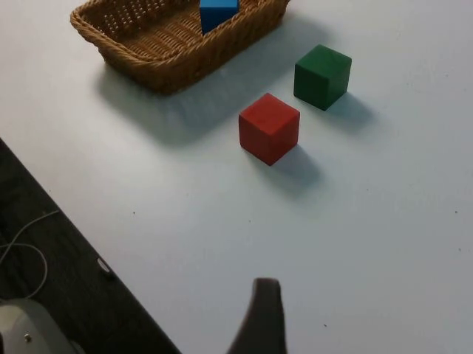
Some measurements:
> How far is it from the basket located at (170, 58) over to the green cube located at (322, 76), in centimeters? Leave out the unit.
18.0
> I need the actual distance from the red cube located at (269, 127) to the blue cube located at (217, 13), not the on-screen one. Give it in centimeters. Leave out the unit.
22.4
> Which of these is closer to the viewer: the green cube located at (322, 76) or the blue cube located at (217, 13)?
green cube
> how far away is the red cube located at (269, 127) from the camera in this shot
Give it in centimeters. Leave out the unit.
48.1
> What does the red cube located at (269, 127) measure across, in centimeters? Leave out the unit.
7.5
